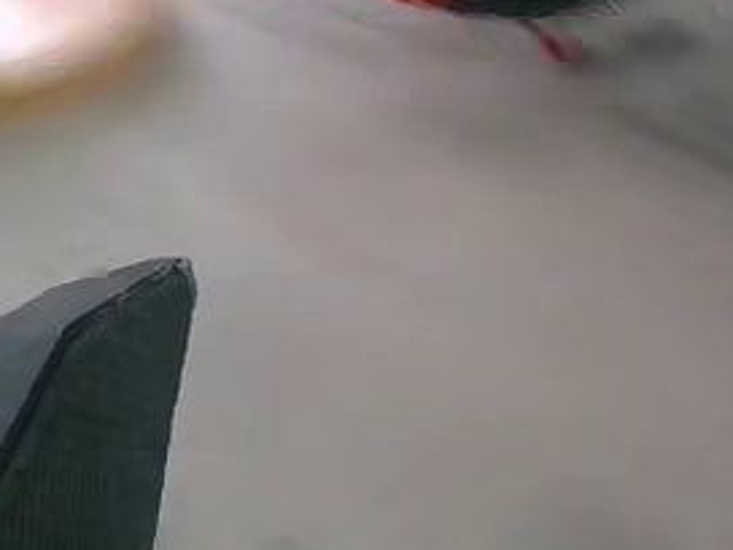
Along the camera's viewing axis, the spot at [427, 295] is eight inches out.
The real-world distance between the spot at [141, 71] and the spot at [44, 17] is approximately one inch.
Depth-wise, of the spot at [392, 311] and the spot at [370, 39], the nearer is the spot at [392, 311].
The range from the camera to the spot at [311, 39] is eleven inches.
